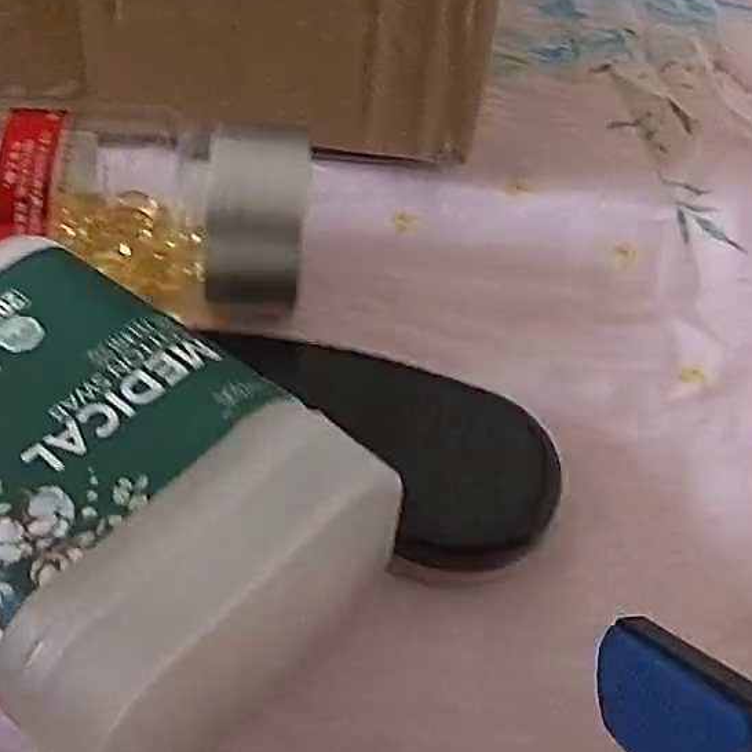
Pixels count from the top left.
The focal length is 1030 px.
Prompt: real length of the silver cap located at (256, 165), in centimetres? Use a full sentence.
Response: Based on the photo, the length of the silver cap located at (256, 165) is estimated at 3.7 cm.

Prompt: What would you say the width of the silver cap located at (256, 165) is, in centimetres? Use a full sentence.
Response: Edge to edge, the silver cap located at (256, 165) spans 1.9 cm.

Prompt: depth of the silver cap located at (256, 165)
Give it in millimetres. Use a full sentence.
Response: The silver cap located at (256, 165) sits 194 mm from the camera.

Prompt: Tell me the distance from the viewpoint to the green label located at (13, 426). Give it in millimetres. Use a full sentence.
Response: Relative to the camera, the green label located at (13, 426) sits at a depth of 149 mm.

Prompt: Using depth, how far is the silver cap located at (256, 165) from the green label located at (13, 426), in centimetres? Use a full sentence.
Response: Measured in 3D, the distance from the silver cap located at (256, 165) to the green label located at (13, 426) is 7.5 cm.

